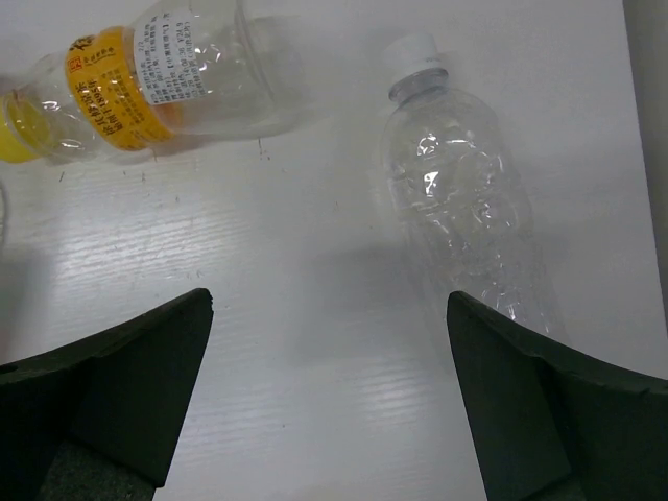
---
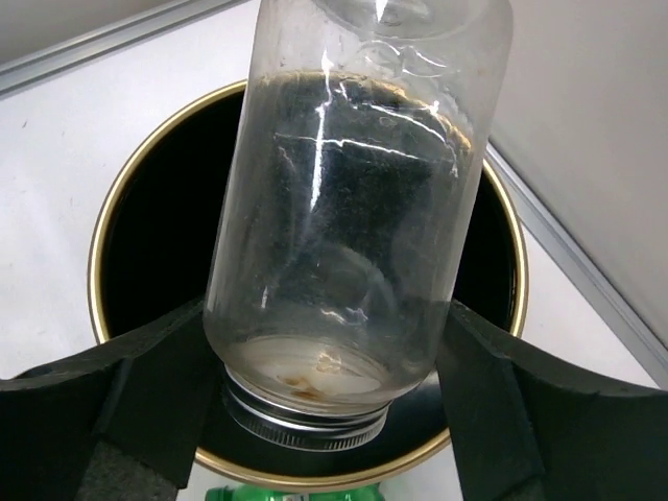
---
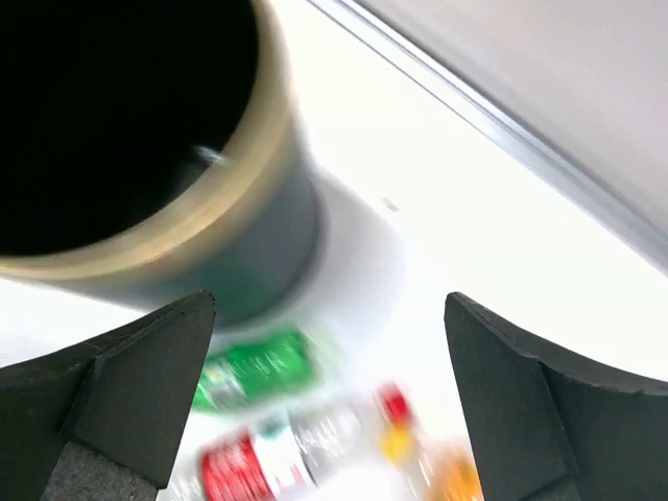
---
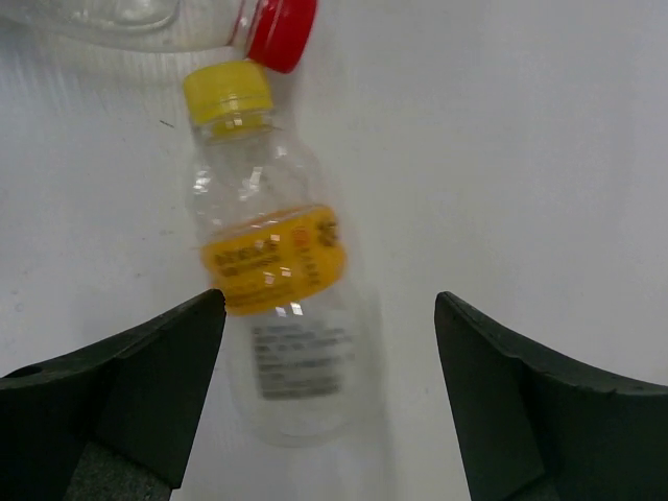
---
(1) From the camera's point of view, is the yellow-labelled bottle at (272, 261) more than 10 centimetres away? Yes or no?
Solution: Yes
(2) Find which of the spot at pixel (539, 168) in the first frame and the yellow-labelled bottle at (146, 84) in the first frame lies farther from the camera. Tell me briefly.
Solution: The spot at pixel (539, 168) in the first frame is more distant.
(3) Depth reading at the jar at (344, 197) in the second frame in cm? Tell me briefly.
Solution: 11.5 centimetres or so.
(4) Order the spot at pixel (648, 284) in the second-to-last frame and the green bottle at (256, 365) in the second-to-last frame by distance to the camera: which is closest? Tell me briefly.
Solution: The green bottle at (256, 365) in the second-to-last frame is closer to the camera.
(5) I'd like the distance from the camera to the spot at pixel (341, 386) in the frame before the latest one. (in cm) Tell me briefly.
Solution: It's 41.7 centimetres away.
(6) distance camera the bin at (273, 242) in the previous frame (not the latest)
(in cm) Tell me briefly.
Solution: The camera is 32.1 centimetres from the bin at (273, 242) in the previous frame (not the latest).
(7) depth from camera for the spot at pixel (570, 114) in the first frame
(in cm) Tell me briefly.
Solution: The depth is 24.7 centimetres.
